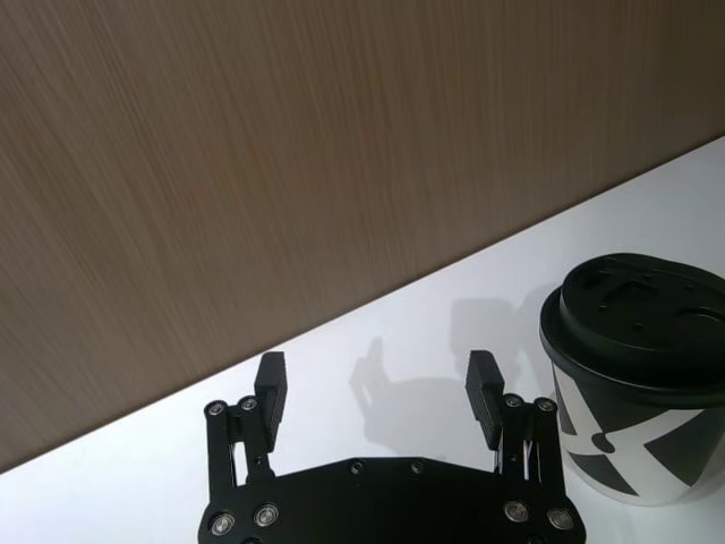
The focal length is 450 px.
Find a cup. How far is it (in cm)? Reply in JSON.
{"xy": [634, 384], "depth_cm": 17.0}
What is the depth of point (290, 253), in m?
0.383
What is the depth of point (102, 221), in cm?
30.8
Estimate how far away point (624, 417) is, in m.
0.183
